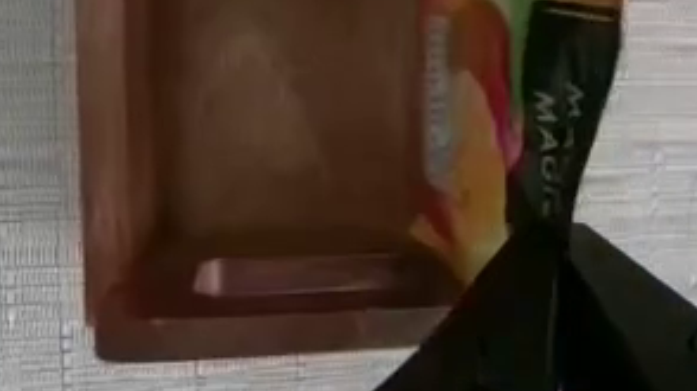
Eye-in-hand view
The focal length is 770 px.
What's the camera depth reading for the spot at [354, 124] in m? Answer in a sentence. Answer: It's about 0.189 meters away.
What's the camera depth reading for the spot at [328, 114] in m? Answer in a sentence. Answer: It's about 0.188 meters away.
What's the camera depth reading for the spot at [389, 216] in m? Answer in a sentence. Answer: It's about 0.193 meters away.
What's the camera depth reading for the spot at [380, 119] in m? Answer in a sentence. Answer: It's about 0.189 meters away.
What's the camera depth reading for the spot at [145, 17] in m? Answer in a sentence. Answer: It's about 0.163 meters away.
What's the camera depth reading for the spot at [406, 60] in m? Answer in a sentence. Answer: It's about 0.187 meters away.
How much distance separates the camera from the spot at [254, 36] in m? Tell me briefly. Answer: Depth: 0.184 meters.
